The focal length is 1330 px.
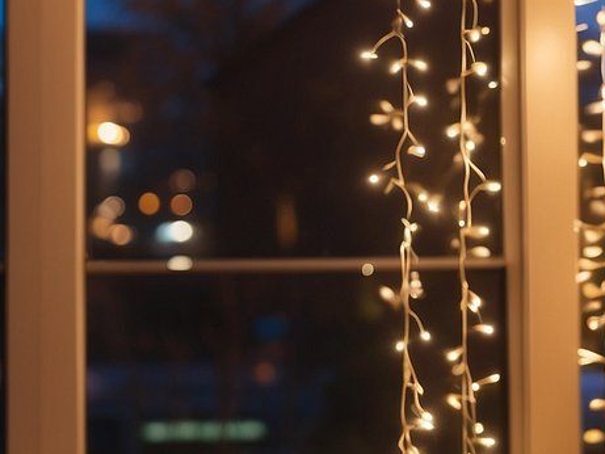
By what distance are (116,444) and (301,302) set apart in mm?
592

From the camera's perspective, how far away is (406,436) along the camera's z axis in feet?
10.6

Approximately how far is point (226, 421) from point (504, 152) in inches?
39.0

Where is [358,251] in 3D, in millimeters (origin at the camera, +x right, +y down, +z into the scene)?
(143, 62, 3391)

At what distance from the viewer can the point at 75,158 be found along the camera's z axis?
10.7 ft

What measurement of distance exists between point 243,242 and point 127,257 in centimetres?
30

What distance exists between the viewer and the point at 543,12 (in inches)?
134

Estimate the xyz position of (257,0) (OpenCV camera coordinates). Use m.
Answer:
(-0.11, -0.58, 3.39)

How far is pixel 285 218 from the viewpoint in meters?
3.38

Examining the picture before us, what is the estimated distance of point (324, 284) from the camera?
339 cm

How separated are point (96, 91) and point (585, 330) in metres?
1.39

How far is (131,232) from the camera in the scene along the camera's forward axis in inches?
132

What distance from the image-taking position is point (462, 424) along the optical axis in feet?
11.1

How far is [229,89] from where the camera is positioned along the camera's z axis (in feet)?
11.1

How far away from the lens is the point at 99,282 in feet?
10.9

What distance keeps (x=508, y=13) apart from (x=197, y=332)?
3.75ft

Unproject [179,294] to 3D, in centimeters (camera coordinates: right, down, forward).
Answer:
(-31, 17, 337)

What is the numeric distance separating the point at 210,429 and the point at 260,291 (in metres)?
0.37
